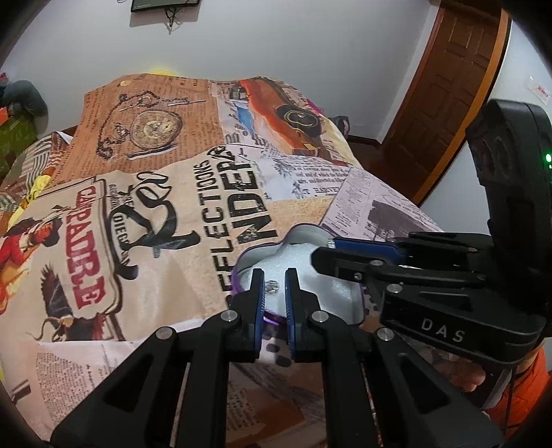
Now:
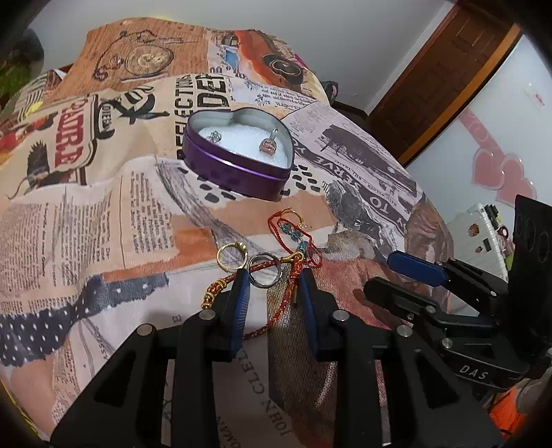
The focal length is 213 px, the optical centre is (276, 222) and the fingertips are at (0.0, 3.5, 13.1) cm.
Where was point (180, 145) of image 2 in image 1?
[227, 288]
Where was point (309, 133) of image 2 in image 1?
[356, 224]
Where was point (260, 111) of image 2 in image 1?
[309, 226]
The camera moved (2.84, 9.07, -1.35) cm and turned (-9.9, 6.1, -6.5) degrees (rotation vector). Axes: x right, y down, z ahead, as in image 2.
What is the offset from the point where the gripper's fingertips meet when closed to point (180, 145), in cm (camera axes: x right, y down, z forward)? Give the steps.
In image 1: (227, 288)
Lens distortion: too large to triangulate
Estimated depth ≈ 17.2 cm
Right of the camera ≈ -8.8 cm
Down from the camera ≈ -7.1 cm
From the fingertips = (right, down, depth) - fingertips = (-8.8, -7.1, 17.2) - (0.0, 3.5, 13.1) = (-8.8, -10.6, 4.1) cm
Would the fingertips close on that exact spot? no
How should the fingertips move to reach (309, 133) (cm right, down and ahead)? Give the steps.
In image 1: (356, 224)
Lens distortion: too large to triangulate
Estimated depth ≈ 27.1 cm
Right of the camera ≈ 4.5 cm
Down from the camera ≈ -12.2 cm
From the fingertips = (right, down, depth) - fingertips = (4.5, -12.2, 27.1) - (0.0, 3.5, 13.1) = (4.5, -15.7, 14.0) cm
Would the fingertips close on that exact spot? no
